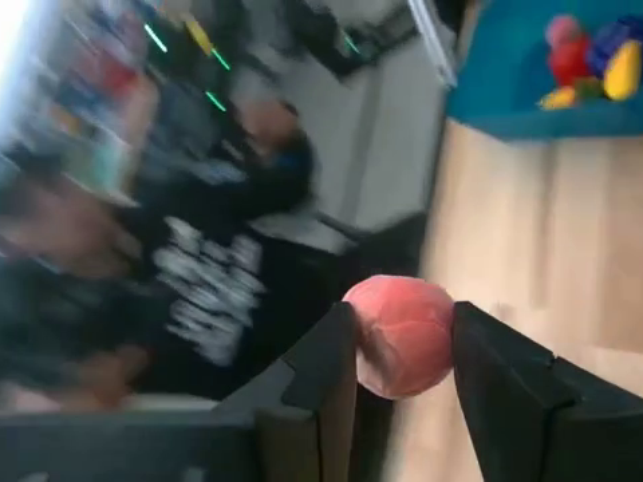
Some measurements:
[request] Report the depth value at the surface at (528, 186). In cm, please. Tell me briefly.
[reply] About 38.0 cm.
[request] Is it the case that the surface at (560, 362) is closer to the camera than the surface at (361, 54)?
[reply] yes
[request] Under 20 cm from the camera, the surface at (523, 256)?
[reply] no
[request] How far does the surface at (415, 62) lie from the point of view of this shot? In cm, please. Tell me briefly.
[reply] Roughly 59.5 cm.
[request] Need the farther of the surface at (606, 394) and the surface at (489, 406) from the camera. Tell me briefly.
[reply] The surface at (489, 406), I'd say.
[request] For the log: distance between the surface at (606, 394) and the surface at (560, 362)? In cm, please. Answer in a sentence.
[reply] I get 1.1 cm.
[request] how far between the surface at (523, 256) and the surface at (528, 186)
In cm, please. Tell me briefly.
[reply] Estimated: 6.6 cm.
